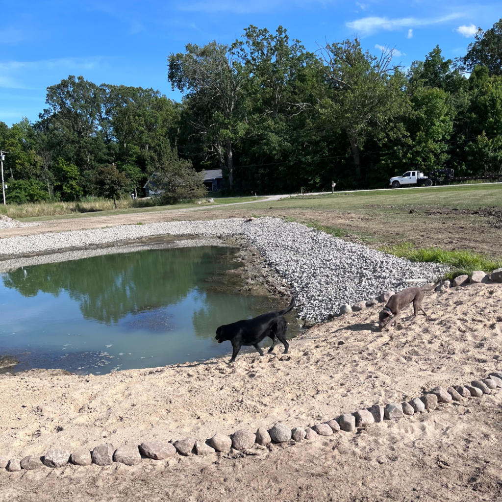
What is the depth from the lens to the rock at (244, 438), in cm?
385.4
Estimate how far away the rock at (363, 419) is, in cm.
405.9
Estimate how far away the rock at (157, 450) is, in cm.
376.8
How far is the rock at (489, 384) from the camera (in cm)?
456.6
